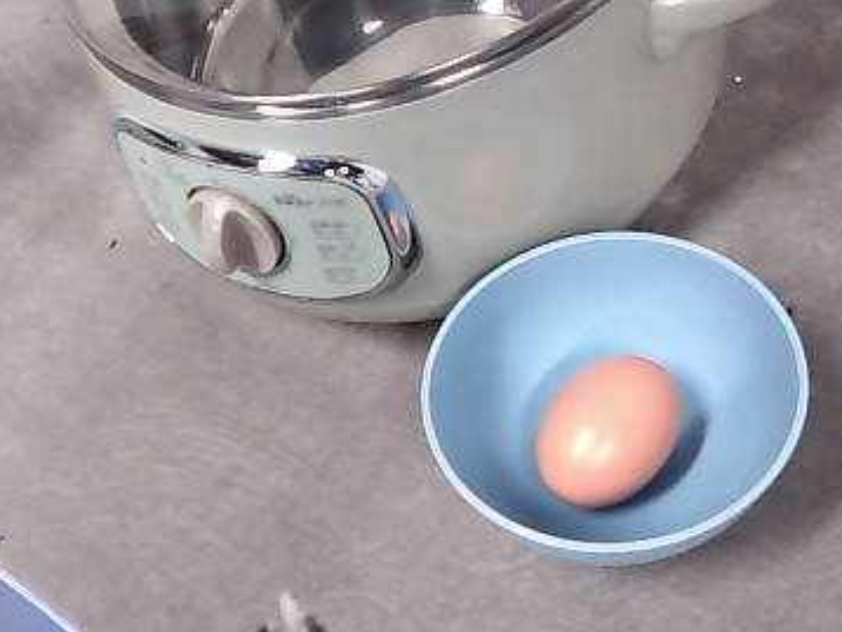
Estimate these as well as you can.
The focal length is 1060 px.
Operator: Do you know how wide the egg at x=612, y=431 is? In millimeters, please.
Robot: 57 mm.
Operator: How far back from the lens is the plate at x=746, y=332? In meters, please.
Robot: 0.357 m.
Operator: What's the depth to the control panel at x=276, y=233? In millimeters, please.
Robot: 378 mm.
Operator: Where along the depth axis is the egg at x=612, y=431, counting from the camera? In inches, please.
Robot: 14.0 in.
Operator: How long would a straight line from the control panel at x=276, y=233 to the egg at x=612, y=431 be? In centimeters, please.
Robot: 13.5 cm.
